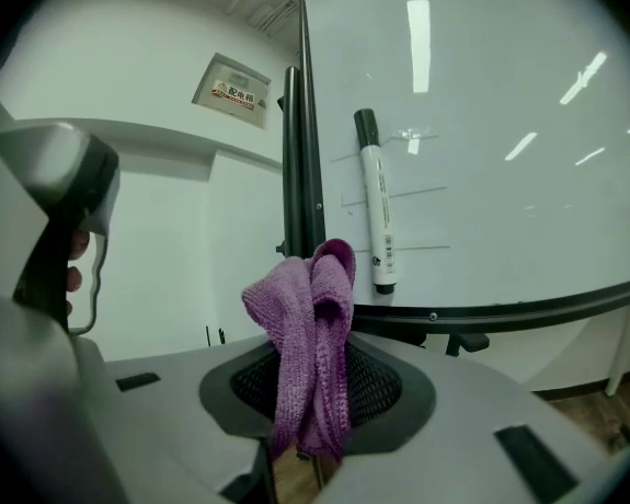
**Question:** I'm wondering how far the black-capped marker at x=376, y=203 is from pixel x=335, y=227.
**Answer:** Estimated: 42 millimetres.

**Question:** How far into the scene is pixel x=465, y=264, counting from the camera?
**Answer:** Roughly 88 millimetres from the viewpoint.

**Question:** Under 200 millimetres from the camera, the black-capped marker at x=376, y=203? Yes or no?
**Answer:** yes

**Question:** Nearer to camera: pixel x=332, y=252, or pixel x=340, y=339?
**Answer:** Pixel x=340, y=339, I think.

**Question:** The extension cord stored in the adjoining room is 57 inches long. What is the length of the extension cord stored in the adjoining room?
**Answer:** The extension cord is 57 inches long.

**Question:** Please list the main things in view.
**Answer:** Purple cloth, marker, whiteboard, gripper, wall panel.

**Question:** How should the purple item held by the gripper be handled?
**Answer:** Grip it firmly and avoid snagging.

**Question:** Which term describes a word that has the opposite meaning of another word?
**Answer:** A word with the opposite meaning of another is called an antonym.

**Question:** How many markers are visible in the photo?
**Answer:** There is one marker visible in the photo.

